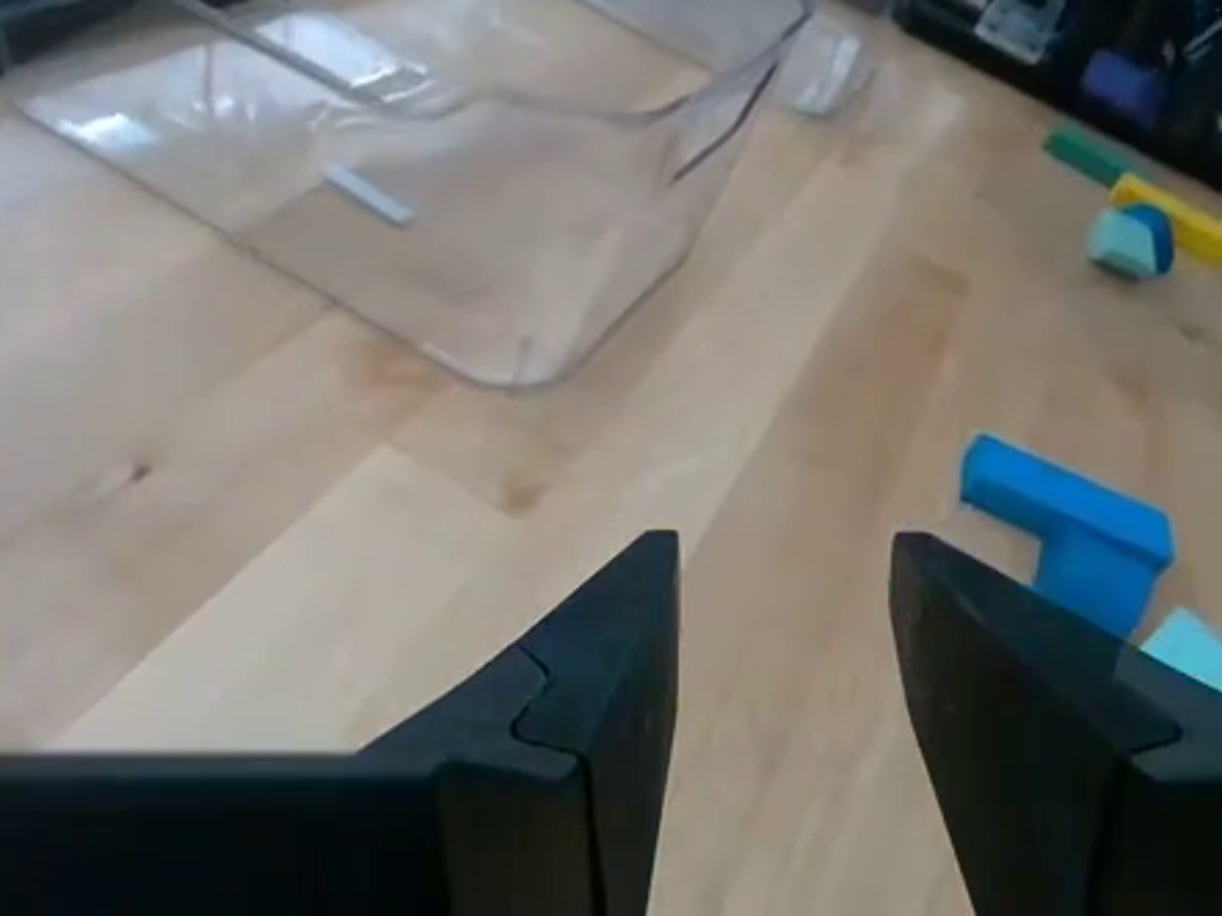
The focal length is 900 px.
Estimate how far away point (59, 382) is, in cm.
24.0
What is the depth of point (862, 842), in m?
0.222
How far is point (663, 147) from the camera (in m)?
0.244
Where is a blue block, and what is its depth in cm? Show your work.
Location: (1016, 486)
Endpoints: (965, 463), (1174, 556)
Span in the image = sqrt((1174 - 965)^2 + (556 - 463)^2) = 229 px
Actual span ≈ 7.9 cm
Distance from the camera = focal length * actual span / span in the image = 900 * 7.9 / 229 = 31.0 cm
